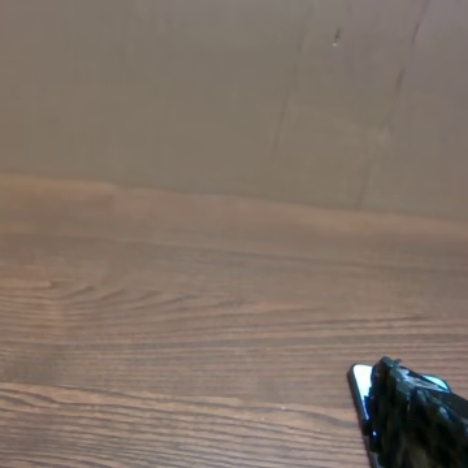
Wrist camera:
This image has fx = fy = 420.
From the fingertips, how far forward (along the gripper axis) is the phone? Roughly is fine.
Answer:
0.18 meters
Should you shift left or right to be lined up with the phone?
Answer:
right
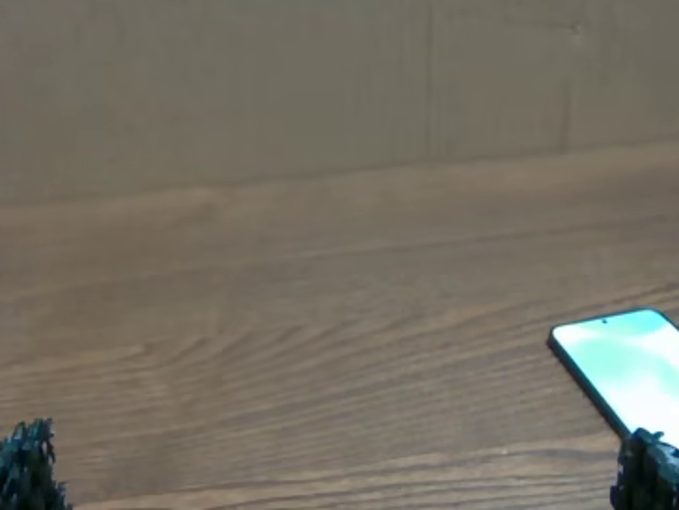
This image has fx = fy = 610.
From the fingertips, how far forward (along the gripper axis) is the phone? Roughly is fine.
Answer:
0.20 meters
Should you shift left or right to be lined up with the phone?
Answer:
right
